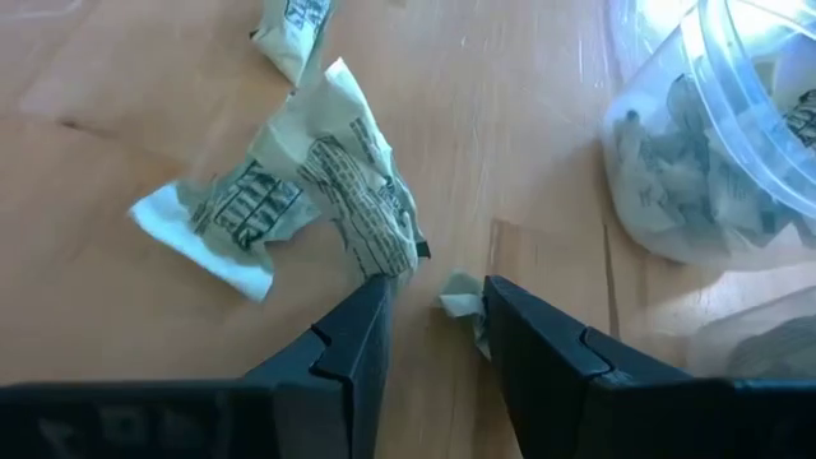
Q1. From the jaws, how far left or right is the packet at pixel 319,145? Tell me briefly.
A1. About 2.9 centimetres to the left.

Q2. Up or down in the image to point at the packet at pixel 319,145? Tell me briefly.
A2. Up, in the camera frame.

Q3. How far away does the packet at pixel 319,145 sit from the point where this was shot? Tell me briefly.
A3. About 9.1 centimetres.

